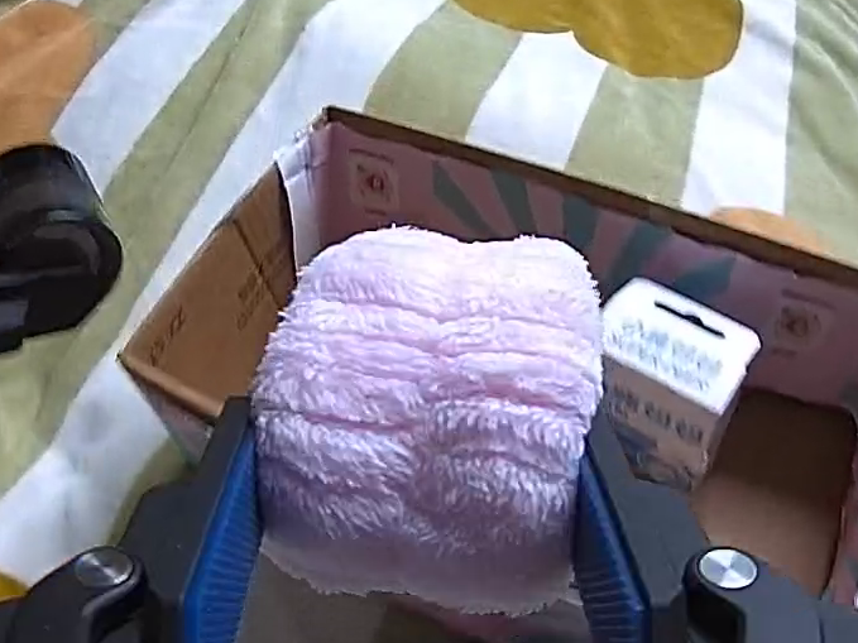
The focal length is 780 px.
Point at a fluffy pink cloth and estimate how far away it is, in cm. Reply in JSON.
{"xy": [431, 374], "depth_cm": 10.9}
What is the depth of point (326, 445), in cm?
10.6
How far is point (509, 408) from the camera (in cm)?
10.5
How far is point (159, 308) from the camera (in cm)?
31.6
